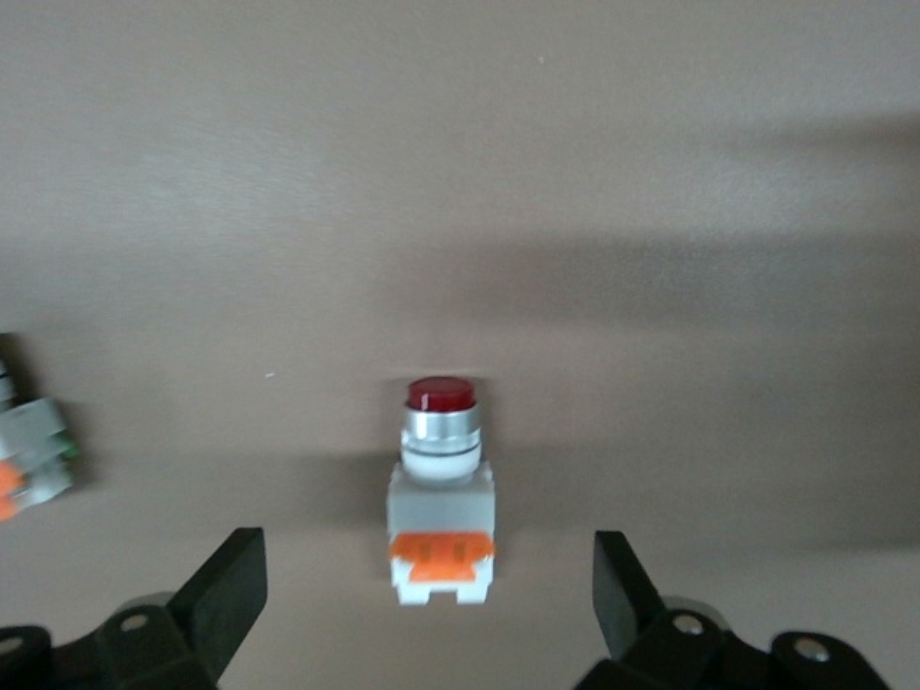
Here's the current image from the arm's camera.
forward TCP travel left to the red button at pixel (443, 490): 0.03 m
